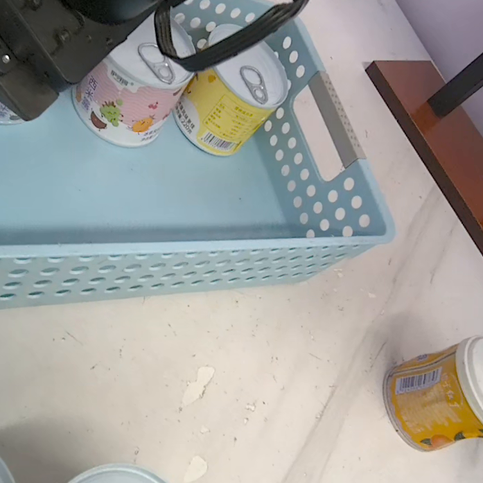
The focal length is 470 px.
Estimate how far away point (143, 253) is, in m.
0.231
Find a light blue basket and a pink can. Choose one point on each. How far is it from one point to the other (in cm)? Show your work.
Light blue basket: at (49, 215), depth ≈ 30.2 cm
Pink can: at (127, 94), depth ≈ 31.6 cm
Gap in the image plane ≈ 9.2 cm
Depth gap = 31.6 - 30.2 = 1.4 cm
Distance = sqrt(gap in the image plane^2 + depth gap^2) = sqrt(9.2^2 + 1.4^2) = 9.3 cm
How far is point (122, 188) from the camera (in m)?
0.339
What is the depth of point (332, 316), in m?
0.385
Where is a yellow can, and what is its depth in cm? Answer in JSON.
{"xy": [460, 392], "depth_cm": 31.7}
